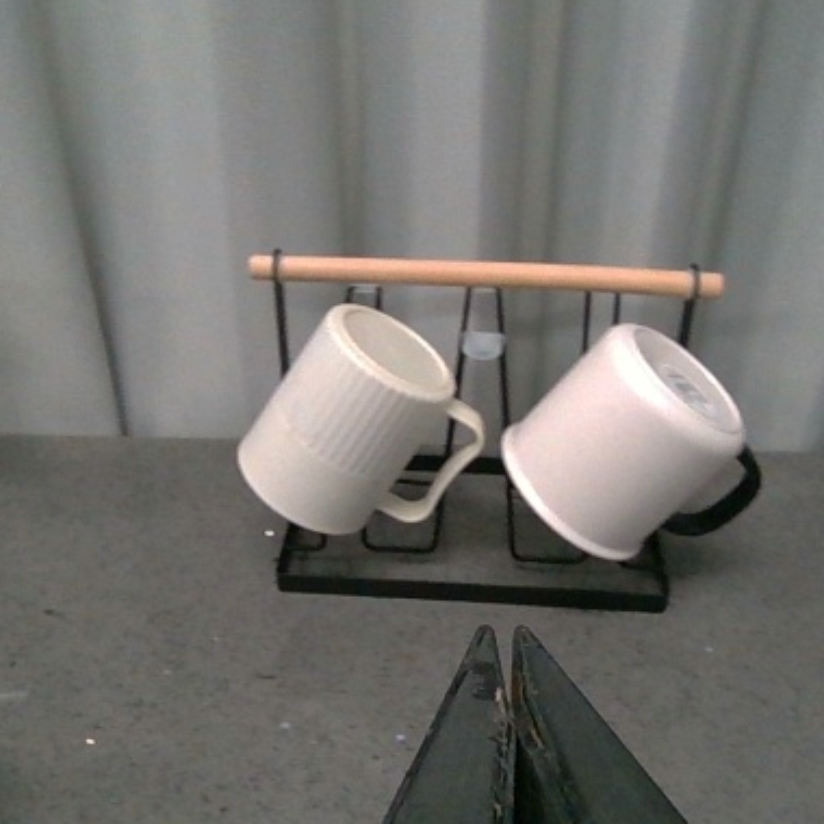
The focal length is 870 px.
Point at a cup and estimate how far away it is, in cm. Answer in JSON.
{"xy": [363, 395], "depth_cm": 40.9}
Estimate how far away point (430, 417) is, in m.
0.43
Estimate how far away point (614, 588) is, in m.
0.50
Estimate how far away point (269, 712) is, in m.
0.42
